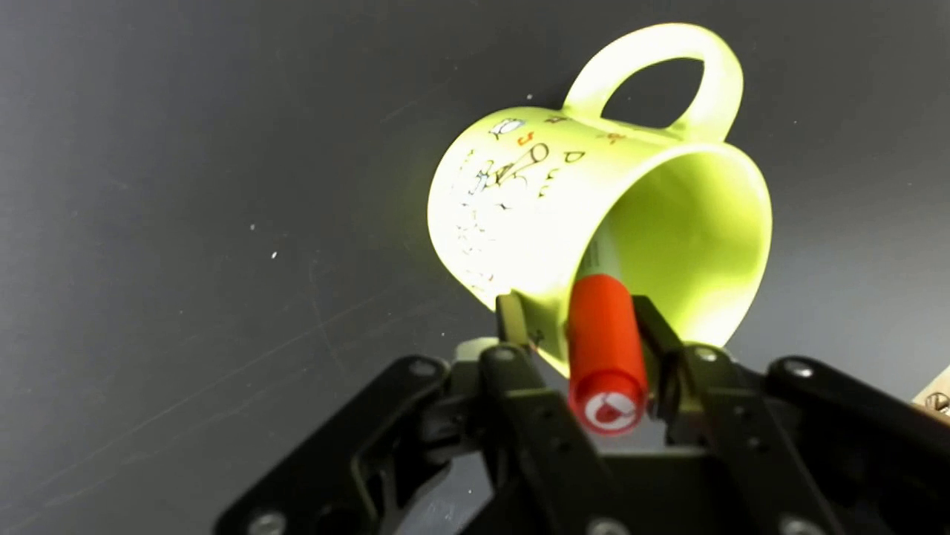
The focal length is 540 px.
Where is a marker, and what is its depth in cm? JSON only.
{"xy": [605, 335], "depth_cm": 14.6}
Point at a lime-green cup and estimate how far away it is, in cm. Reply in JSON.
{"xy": [512, 215], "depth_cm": 17.3}
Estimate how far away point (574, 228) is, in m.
0.148
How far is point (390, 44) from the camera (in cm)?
19.9
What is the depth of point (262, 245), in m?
0.204
